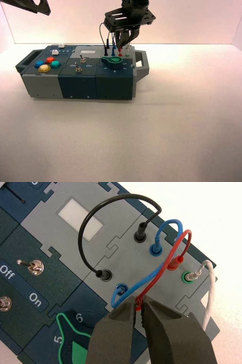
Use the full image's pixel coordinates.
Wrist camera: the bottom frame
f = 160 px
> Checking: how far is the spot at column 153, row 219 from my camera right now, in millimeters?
The camera is 176 mm from the spot at column 153, row 219.
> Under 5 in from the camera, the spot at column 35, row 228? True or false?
false
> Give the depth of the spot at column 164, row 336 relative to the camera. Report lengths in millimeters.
Roughly 77 mm from the viewpoint.
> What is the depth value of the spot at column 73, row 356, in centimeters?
The spot at column 73, row 356 sits about 15.4 cm away.
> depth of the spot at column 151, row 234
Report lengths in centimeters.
The spot at column 151, row 234 sits about 17.6 cm away.
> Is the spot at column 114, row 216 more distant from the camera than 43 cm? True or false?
false
